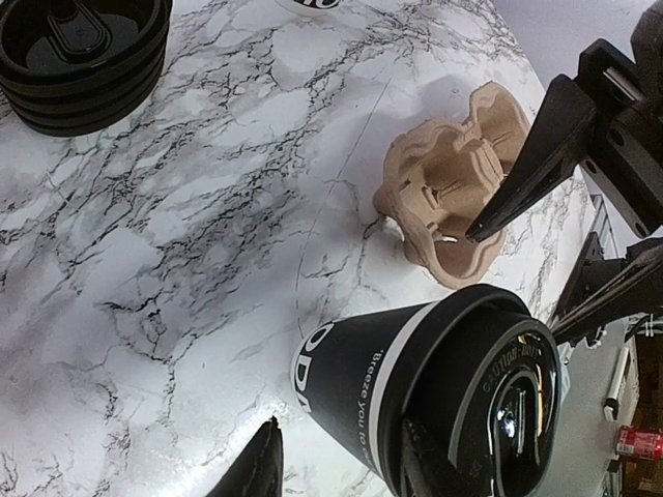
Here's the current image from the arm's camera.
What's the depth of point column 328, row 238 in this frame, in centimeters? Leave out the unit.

21.2

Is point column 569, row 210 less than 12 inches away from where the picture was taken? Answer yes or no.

No.

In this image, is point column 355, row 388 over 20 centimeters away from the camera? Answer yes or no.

No.

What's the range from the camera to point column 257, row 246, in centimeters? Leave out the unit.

18.9

